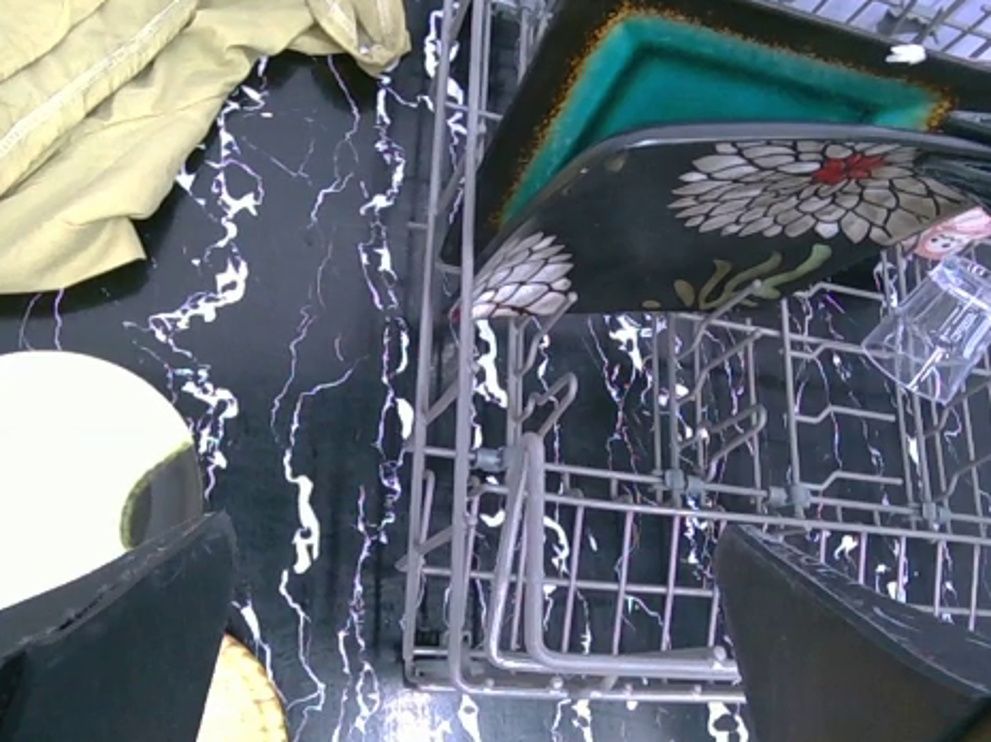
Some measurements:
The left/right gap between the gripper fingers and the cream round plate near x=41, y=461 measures 0.224 metres to the left.
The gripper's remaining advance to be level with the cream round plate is 0.175 metres.
